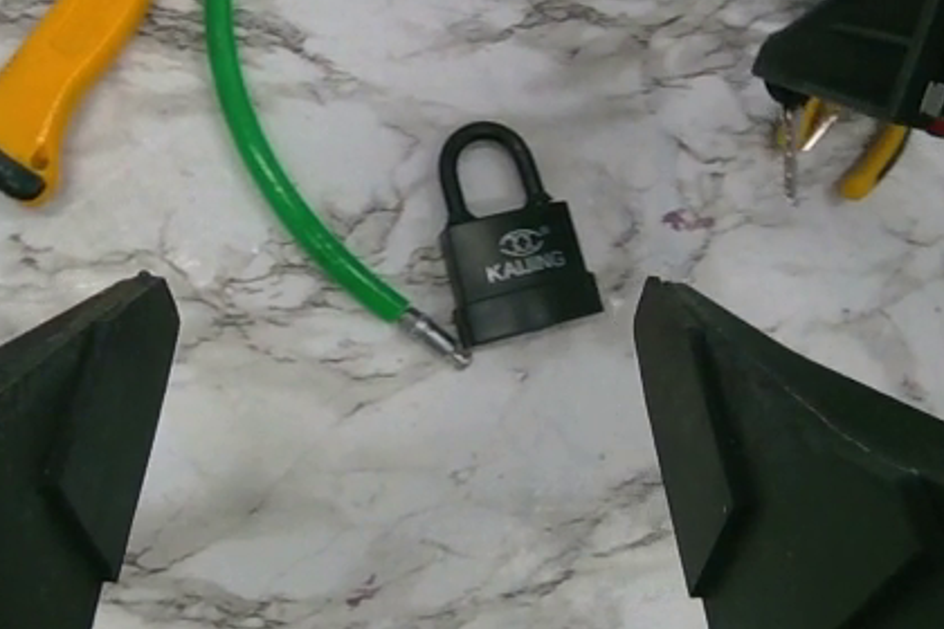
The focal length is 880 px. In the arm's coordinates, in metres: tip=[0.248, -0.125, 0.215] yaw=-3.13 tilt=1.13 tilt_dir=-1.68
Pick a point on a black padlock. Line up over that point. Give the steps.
Black padlock: at (518, 275)
Where the gripper would land: (297, 359)
Error right in the image ≈ 0.080 m
Error up in the image ≈ 0.032 m
Image right, in the arm's axes = (cos(yaw), sin(yaw)) = (cos(-3.13), sin(-3.13)) = (-1.000, -0.012)
Image up, in the arm's axes = (-sin(yaw), cos(yaw)) = (0.012, -1.000)
Move = error right × image right + error up × image up = 0.080 × (-1.000, -0.012) + 0.032 × (0.012, -1.000) = (-0.080, -0.033) m
New position = tip + move = (0.248, -0.125) + (-0.080, -0.033) = (0.168, -0.158) m
Length of the move = √((-0.080)² + (-0.033)²) = 0.087 m
Lined up before moving (within 0.02 m)? 0.087 ≥ 0.02, so no
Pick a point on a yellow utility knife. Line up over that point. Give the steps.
Yellow utility knife: at (14, 129)
Where the gripper would land: (297, 359)
Error right in the image ≈ -0.105 m
Error up in the image ≈ 0.078 m
Image right, in the arm's axes = (cos(yaw), sin(yaw)) = (cos(-3.13), sin(-3.13)) = (-1.000, -0.012)
Image up, in the arm's axes = (-sin(yaw), cos(yaw)) = (0.012, -1.000)
Move = error right × image right + error up × image up = -0.105 × (-1.000, -0.012) + 0.078 × (0.012, -1.000) = (0.106, -0.077) m
New position = tip + move = (0.248, -0.125) + (0.106, -0.077) = (0.354, -0.202) m
Length of the move = √(0.106² + (-0.077)²) = 0.131 m
Lined up before moving (within 0.02 m)? 0.131 ≥ 0.02, so no
